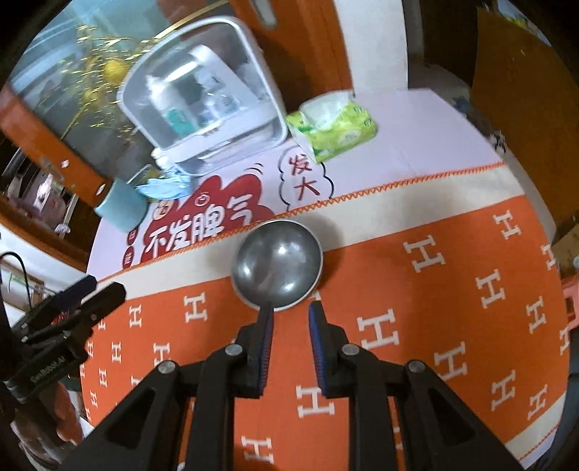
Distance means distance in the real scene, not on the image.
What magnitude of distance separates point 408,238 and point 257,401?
11.61 inches

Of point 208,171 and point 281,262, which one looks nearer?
point 281,262

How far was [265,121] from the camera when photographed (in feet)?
1.123

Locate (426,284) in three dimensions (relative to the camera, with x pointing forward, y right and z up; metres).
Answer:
(0.237, 0.170, -0.044)

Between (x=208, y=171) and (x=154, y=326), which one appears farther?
(x=208, y=171)

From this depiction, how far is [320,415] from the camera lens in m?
0.212

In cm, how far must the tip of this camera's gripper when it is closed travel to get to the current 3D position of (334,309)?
14.8

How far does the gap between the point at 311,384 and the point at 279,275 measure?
143 millimetres

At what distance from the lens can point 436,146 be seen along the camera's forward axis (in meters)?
0.307

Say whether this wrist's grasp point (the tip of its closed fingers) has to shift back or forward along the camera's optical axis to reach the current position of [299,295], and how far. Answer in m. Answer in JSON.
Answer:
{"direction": "forward", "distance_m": 0.101}

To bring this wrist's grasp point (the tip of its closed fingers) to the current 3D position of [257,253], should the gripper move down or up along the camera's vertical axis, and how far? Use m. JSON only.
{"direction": "up", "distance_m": 0.032}

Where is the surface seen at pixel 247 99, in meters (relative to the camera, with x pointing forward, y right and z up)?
(0.306, -0.073, 0.253)

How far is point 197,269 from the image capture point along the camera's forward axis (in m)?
0.350

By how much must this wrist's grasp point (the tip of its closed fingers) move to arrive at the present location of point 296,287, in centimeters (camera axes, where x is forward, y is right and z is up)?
(11.7, 0.5, -0.6)

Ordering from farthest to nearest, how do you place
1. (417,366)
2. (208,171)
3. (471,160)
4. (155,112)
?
(208,171) → (155,112) → (471,160) → (417,366)

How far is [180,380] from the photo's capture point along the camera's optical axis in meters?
0.064

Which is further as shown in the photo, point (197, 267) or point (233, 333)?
point (197, 267)

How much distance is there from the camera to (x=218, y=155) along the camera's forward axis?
396 mm

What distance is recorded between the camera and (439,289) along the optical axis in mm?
229

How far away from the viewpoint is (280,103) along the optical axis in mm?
343

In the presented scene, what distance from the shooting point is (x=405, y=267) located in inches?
10.00

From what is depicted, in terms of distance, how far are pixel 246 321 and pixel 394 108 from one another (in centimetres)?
50.6

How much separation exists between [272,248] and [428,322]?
21.5cm

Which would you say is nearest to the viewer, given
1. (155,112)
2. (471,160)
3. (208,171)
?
(471,160)

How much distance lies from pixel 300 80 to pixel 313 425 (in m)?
0.624

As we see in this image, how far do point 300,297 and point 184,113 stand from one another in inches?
15.23

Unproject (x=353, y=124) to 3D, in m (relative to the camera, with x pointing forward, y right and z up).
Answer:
(0.314, 0.105, 0.207)
